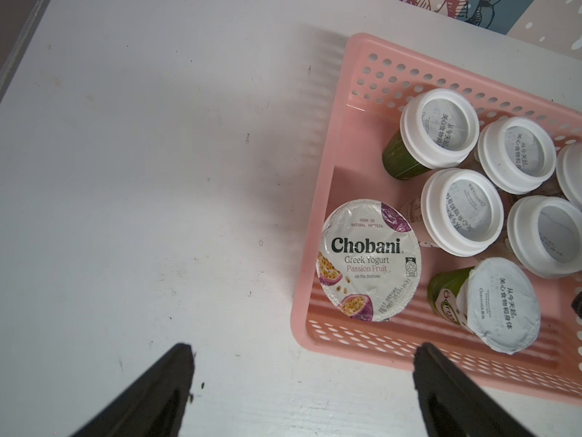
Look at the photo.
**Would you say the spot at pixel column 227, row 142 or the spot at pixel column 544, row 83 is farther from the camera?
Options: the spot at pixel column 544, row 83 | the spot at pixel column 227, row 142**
the spot at pixel column 544, row 83

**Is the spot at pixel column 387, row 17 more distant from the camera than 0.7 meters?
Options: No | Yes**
No

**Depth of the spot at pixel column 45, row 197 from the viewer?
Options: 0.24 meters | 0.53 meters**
0.24 meters

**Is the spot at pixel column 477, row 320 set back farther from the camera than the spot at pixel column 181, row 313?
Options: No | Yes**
No

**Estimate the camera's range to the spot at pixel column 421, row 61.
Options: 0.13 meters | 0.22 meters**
0.22 meters

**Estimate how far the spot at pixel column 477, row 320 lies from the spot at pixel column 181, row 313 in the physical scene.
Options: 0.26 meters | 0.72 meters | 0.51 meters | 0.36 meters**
0.26 meters

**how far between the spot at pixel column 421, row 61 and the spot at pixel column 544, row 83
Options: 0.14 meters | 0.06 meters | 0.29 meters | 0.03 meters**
0.29 meters

